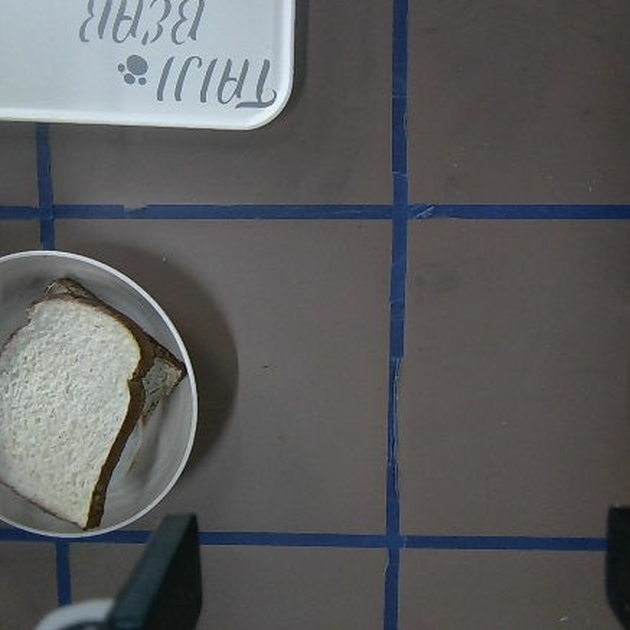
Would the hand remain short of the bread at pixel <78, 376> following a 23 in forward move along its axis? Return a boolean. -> false
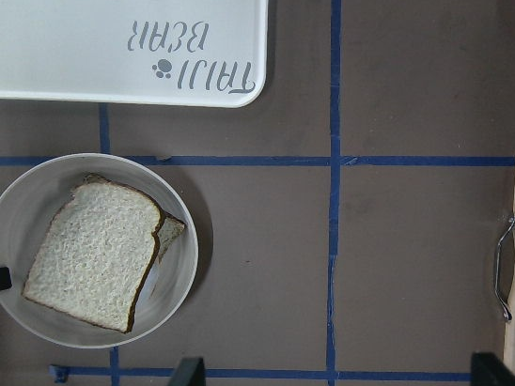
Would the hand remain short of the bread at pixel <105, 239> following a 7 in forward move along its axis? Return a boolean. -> true
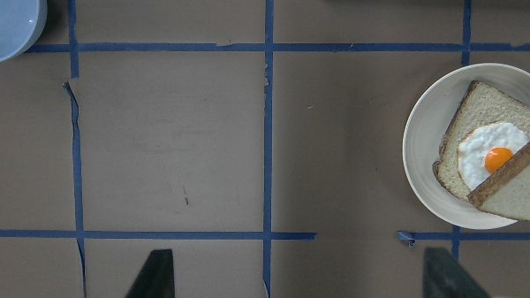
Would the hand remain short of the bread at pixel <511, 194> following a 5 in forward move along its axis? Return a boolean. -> true
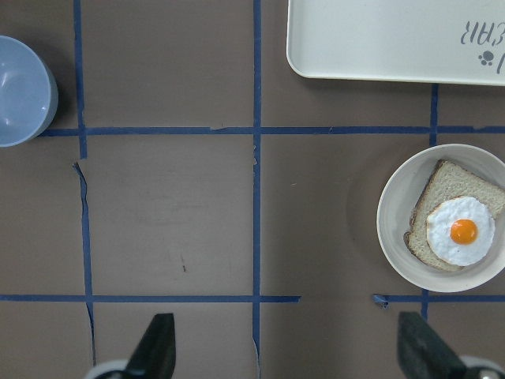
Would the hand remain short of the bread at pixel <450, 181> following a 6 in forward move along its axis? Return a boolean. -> true
